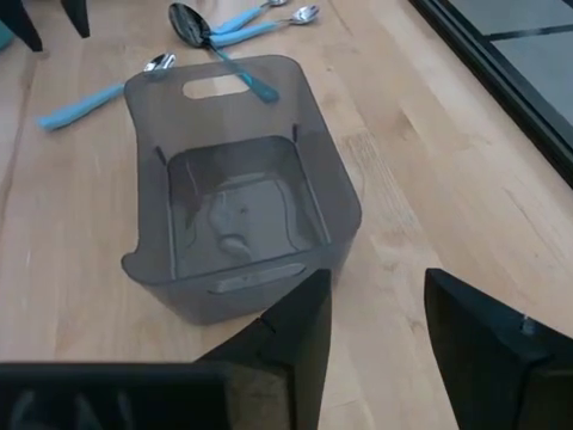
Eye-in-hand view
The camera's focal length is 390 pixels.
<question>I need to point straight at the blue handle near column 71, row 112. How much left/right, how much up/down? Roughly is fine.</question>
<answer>left 276 millimetres, then up 20 millimetres</answer>
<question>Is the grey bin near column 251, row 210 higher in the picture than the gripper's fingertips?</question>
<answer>yes</answer>
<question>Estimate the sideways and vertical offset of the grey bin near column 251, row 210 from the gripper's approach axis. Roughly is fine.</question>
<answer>left 87 millimetres, then down 55 millimetres</answer>
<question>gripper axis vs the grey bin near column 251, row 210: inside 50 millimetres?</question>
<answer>no</answer>
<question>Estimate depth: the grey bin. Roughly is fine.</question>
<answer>about 329 millimetres</answer>
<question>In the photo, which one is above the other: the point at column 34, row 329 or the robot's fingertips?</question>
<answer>the robot's fingertips</answer>
